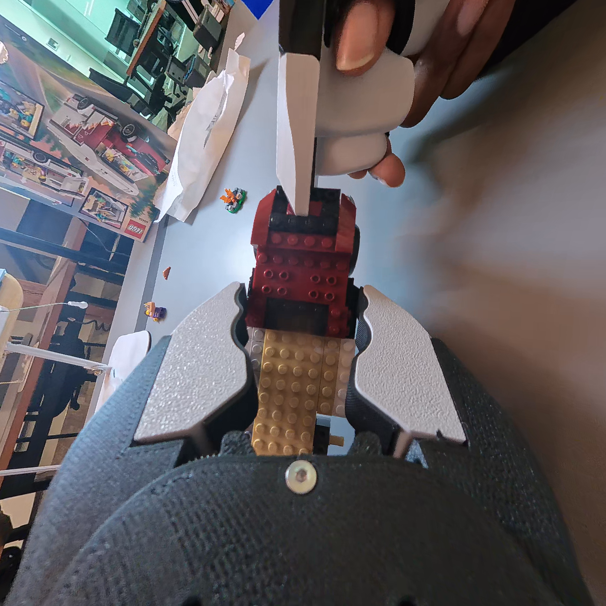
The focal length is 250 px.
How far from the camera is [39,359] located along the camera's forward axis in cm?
118.7

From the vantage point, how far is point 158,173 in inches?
20.33

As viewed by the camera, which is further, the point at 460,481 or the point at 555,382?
the point at 555,382

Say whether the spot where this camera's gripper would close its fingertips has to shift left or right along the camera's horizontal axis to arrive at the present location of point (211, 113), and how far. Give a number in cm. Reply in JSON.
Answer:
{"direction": "left", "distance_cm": 14.0}

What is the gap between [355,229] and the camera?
0.431 ft

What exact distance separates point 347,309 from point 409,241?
70mm

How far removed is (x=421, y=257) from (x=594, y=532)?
0.13 m

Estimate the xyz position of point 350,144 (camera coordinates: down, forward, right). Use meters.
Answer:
(-0.089, 0.143, 0.027)

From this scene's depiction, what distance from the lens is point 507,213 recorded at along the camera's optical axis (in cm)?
12.9

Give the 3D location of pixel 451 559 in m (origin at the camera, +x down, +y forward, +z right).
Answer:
(0.041, 0.040, 0.024)

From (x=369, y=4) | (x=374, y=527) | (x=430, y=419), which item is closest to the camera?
(x=374, y=527)

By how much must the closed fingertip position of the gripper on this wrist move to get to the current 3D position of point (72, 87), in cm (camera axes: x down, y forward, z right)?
(-33.4, 26.1, -36.7)

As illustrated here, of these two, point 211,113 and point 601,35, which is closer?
point 601,35

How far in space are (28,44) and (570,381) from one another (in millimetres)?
696

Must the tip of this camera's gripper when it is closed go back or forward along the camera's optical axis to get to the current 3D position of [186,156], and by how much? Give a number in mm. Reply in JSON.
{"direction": "forward", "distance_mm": 220}

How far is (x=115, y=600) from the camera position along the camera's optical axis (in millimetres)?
36

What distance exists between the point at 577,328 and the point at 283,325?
0.12 m

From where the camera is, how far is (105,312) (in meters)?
1.65

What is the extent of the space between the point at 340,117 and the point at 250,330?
0.347ft

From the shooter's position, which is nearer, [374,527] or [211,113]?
[374,527]

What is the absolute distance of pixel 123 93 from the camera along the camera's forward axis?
3118mm

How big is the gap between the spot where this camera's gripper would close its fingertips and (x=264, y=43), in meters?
0.48

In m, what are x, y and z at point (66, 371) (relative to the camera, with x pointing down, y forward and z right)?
(0.375, 1.384, -1.288)

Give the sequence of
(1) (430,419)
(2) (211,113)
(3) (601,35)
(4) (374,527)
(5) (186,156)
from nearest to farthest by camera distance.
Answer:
(4) (374,527), (1) (430,419), (3) (601,35), (5) (186,156), (2) (211,113)

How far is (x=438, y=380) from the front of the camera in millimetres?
75

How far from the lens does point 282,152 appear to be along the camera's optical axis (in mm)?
111

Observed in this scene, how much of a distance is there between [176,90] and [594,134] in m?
5.30
